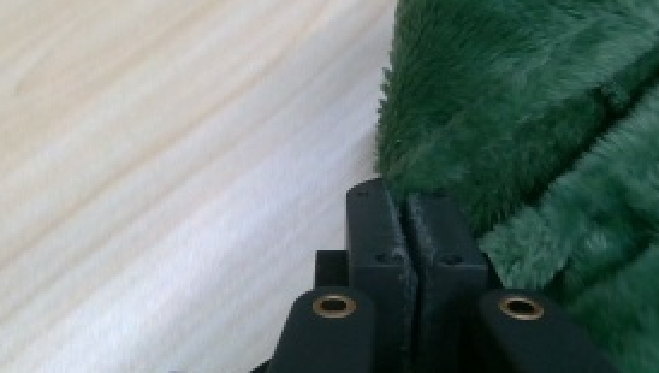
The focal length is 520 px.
Query: The point at (318, 162) is how far from the camera in centimeters? Roughly is fine.
Result: around 17 centimeters
Query: Which has the larger depth value, the point at (542, 318) or the point at (150, 119)?
Result: the point at (150, 119)
Query: Which has more distance from the camera: the point at (580, 172) or the point at (229, 30)?
Result: the point at (229, 30)
Query: Work out how far the point at (532, 150) is from the camera's viewpoint. Answer in centimeters. Roughly is fine.
Result: around 11 centimeters
Query: From where this photo was taken, how far away is the point at (554, 220) in centimeters? Roughly is fine.
Result: around 10 centimeters
Query: Distance between the point at (318, 162) and the point at (150, 119) please
Answer in centimeters. Roughly is fine.
Result: around 6 centimeters
